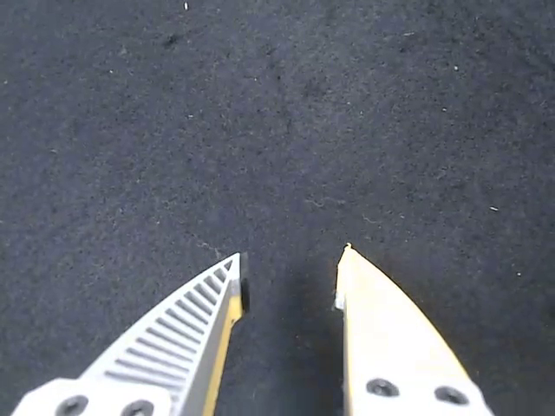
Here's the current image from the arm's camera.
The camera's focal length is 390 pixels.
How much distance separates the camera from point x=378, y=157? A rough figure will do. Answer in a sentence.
From the viewpoint of this photo, point x=378, y=157 is 15 cm away.
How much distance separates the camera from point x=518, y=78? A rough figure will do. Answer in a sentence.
From the viewpoint of this photo, point x=518, y=78 is 16 cm away.
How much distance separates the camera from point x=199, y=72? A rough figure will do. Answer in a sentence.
From the viewpoint of this photo, point x=199, y=72 is 16 cm away.
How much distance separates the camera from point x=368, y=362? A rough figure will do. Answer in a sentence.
From the viewpoint of this photo, point x=368, y=362 is 8 cm away.
